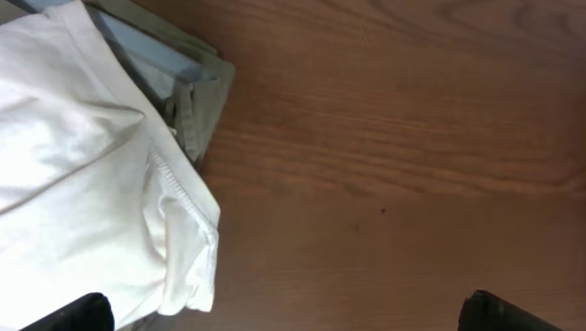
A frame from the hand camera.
true distance the spot at pixel (140, 191) to the spot at pixel (29, 68): 10.2 centimetres
depth at the spot at pixel (140, 191): 23.7 centimetres
the spot at pixel (278, 78) camera distance: 40.5 centimetres
the spot at pixel (276, 212) distance from lens: 37.7 centimetres
the spot at pixel (278, 78) distance from the spot at pixel (276, 212): 14.3 centimetres
front-most of the spot at pixel (381, 32), the spot at pixel (185, 54): the spot at pixel (185, 54)
